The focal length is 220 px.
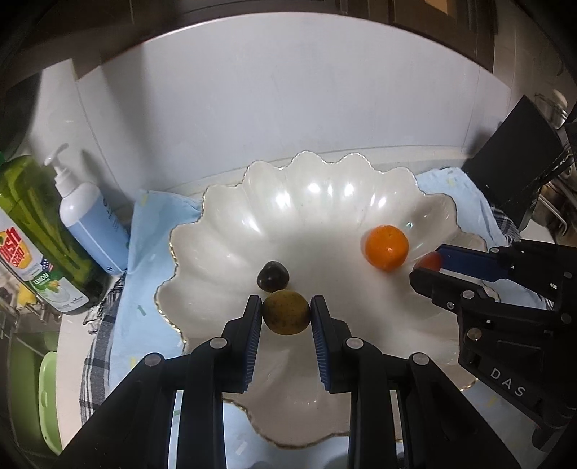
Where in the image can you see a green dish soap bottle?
(32, 237)

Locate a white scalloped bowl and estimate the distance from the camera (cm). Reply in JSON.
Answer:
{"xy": [224, 231], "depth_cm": 22.0}

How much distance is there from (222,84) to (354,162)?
174 mm

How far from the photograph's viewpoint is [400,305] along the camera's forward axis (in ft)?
0.59

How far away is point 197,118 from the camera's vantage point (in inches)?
7.64

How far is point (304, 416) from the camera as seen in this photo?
10.2 centimetres

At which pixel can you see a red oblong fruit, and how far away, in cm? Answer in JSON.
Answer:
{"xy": [428, 261], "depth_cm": 12.8}

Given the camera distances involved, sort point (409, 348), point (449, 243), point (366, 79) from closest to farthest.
point (409, 348) → point (449, 243) → point (366, 79)

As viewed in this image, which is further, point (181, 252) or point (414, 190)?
point (414, 190)

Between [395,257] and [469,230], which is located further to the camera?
[469,230]

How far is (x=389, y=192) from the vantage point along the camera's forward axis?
0.23 metres

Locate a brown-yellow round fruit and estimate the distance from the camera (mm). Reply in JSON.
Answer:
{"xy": [286, 313], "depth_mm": 109}

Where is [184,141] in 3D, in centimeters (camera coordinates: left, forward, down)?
(11.3, 20.9, -11.6)

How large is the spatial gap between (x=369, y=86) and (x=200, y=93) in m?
0.20

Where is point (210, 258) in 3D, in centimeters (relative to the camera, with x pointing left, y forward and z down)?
(7.1, 20.0, 1.2)

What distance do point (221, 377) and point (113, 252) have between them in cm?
23.5

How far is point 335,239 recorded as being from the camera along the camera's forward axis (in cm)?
23.8

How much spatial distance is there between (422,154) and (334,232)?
227 millimetres

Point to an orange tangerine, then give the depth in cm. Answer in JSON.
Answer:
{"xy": [387, 247], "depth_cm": 19.1}

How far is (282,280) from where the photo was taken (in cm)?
19.5

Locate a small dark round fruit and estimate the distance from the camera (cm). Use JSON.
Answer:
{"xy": [272, 276], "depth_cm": 19.2}

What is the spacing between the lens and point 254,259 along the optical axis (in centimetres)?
22.6

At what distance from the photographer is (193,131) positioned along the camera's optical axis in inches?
8.03
